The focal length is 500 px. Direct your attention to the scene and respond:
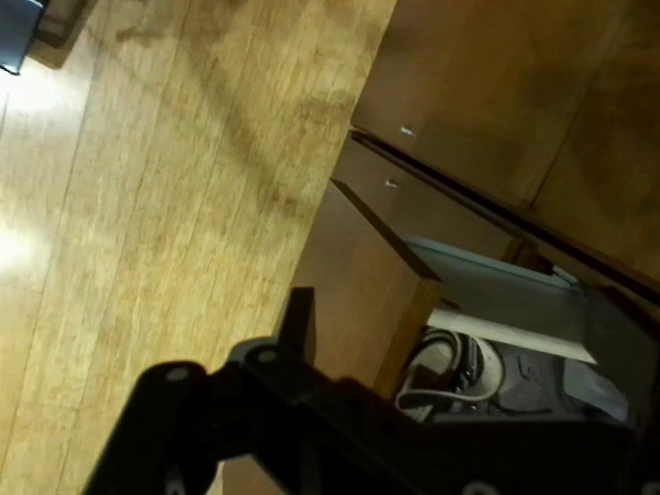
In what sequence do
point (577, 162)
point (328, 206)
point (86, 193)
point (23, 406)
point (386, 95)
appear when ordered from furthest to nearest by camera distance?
1. point (23, 406)
2. point (86, 193)
3. point (386, 95)
4. point (577, 162)
5. point (328, 206)

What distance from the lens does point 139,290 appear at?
4.193ft

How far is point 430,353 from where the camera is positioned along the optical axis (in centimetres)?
35.9

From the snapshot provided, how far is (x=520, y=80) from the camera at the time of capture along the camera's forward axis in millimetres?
598

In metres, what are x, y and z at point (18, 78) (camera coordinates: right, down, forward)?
(-0.628, -0.342, 1.055)

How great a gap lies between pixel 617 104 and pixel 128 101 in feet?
3.21

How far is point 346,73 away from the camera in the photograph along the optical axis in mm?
1178

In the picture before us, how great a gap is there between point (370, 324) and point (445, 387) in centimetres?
11.1

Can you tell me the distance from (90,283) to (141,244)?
6.18 inches

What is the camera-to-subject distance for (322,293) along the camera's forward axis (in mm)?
388

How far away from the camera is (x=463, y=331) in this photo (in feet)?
1.02

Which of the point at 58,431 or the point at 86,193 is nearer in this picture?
the point at 86,193

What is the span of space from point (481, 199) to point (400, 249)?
14.89 inches

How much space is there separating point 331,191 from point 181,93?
821 mm

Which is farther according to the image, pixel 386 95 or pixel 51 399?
pixel 51 399

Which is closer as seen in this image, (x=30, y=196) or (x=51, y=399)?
(x=30, y=196)

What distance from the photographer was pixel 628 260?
407 mm

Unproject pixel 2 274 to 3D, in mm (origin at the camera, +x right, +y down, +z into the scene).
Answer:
(-746, 62, 1191)

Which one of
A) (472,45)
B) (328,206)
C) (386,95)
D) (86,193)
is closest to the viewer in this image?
(328,206)

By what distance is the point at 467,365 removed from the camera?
38.0cm

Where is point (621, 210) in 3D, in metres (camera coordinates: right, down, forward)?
(0.252, -0.032, 0.424)

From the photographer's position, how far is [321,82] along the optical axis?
3.856 feet

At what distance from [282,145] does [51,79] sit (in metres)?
0.49
